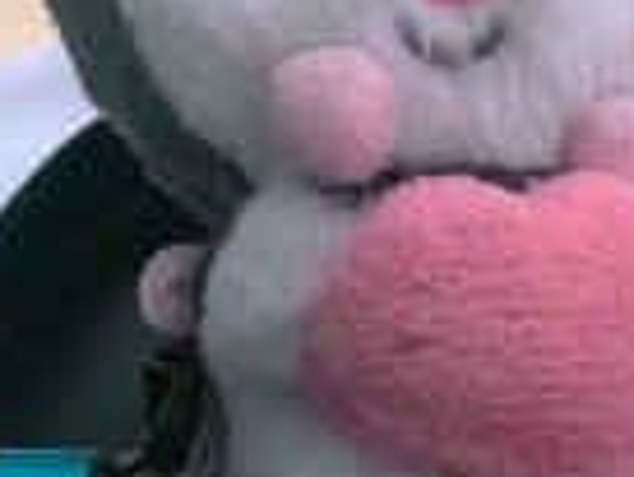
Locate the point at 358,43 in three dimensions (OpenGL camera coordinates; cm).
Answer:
(0.3, 1.2, -6.2)

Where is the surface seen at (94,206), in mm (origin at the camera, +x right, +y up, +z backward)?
(-49, 7, -227)

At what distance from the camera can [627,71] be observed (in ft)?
0.217

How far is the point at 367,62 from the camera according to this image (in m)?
0.062

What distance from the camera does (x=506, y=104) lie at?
6.4 cm

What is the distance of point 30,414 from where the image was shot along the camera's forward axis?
0.701ft

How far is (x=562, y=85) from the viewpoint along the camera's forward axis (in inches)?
2.55

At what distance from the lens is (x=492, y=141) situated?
0.065m

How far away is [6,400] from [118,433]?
0.025 metres

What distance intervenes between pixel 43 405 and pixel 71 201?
45 millimetres

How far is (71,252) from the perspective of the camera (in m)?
0.227

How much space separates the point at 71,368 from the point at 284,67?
170 millimetres

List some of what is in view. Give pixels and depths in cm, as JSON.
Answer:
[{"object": "plush toy", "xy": [423, 270], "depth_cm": 5.7}]

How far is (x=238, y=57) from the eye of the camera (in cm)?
6.4
